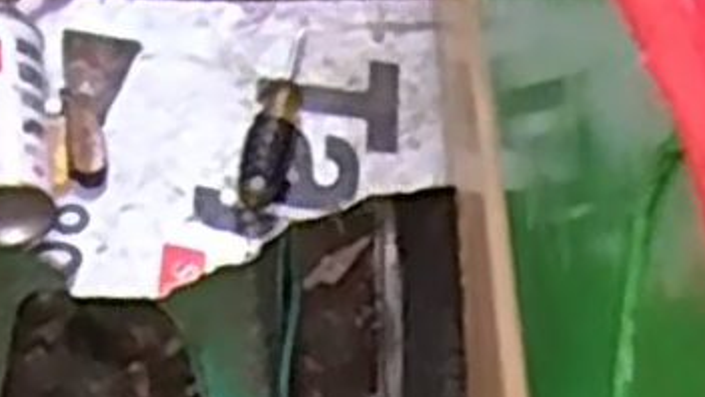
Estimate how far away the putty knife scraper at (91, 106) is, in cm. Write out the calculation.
Opposite edges: (110, 35), (72, 181)
Real size ≈ 11.1 cm
Size in the image = √((110 - 72)² + (181 - 35)²) = 151 px
Focal length ≈ 1530 px
Distance from the camera = focal length × real size / size in the image = 1530 × 11.1 / 151 = 112.5 cm
